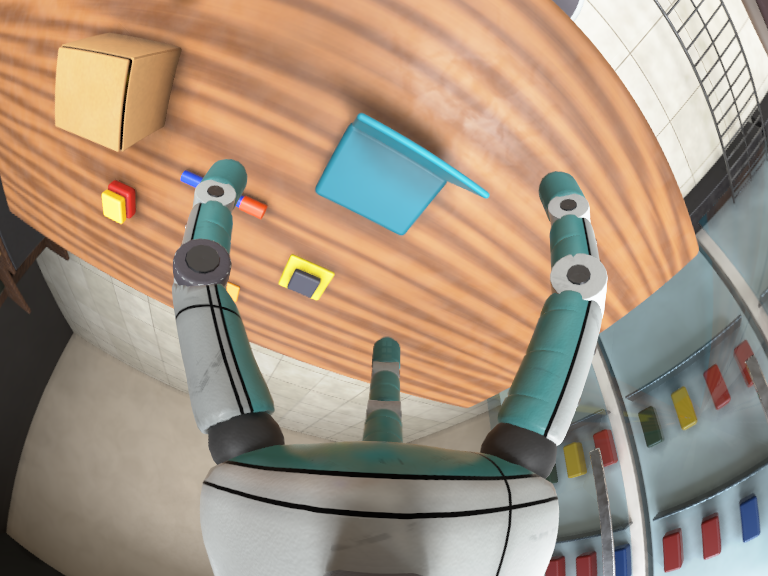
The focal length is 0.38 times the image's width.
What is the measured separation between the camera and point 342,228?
1.377 feet

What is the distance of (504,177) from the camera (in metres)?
0.346

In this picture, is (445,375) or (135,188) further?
(445,375)

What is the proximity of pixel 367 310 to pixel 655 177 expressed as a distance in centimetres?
56.7

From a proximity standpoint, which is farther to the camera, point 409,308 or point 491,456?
point 409,308

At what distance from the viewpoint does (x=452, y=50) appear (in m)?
0.238

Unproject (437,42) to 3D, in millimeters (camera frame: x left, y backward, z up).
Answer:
(-57, -233, 261)

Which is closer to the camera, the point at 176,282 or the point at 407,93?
the point at 176,282

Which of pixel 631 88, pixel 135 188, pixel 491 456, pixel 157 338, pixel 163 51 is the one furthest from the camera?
pixel 157 338

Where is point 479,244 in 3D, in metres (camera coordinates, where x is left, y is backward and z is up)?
(-0.145, -0.428, 0.066)

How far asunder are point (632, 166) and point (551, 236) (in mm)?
422

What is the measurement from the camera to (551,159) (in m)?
0.318

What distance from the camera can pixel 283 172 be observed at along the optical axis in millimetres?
355

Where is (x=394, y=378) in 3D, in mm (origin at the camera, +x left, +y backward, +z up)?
(-5, -139, -44)

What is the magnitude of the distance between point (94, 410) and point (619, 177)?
15.896 ft

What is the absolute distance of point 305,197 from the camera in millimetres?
383

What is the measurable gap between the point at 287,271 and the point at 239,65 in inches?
12.88

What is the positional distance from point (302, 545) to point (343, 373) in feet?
2.462

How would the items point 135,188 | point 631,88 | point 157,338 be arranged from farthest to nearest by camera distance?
1. point 157,338
2. point 631,88
3. point 135,188

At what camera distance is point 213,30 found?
0.680 feet

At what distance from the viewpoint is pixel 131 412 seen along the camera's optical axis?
2.576m

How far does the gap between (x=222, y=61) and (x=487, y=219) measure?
1.352 ft

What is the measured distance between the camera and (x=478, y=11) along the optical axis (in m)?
0.200
